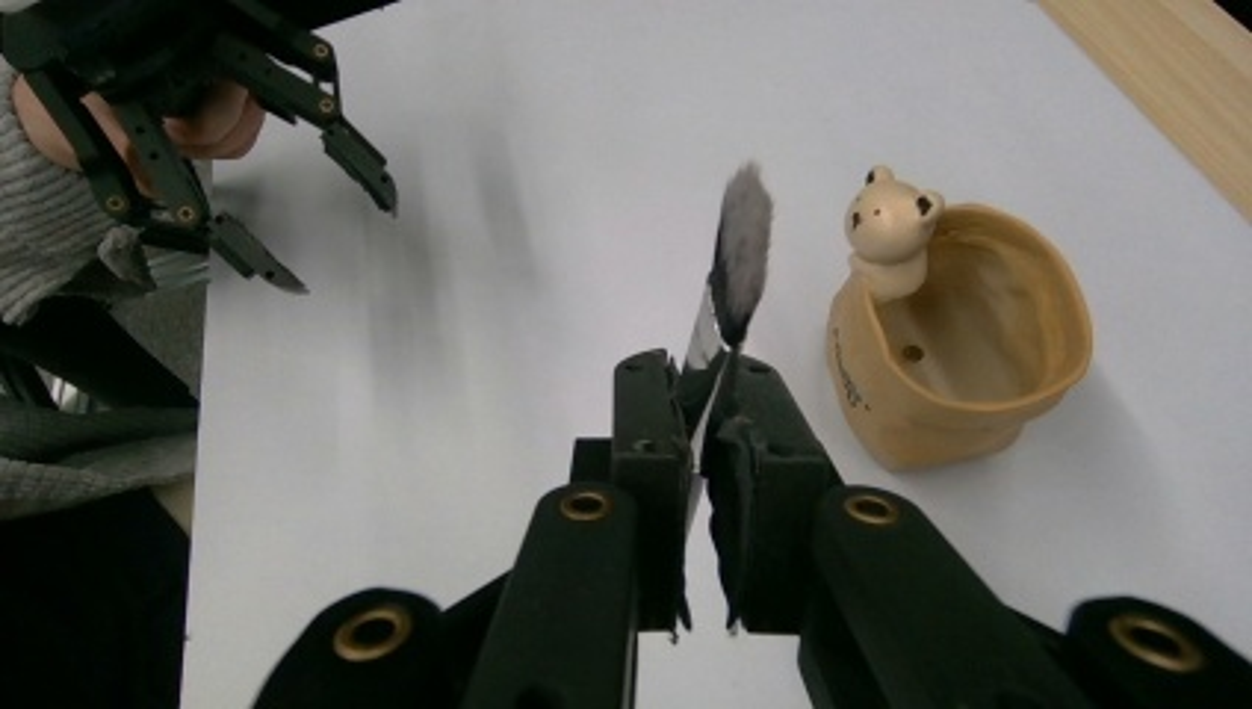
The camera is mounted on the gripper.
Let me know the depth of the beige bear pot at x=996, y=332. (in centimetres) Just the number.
25.1

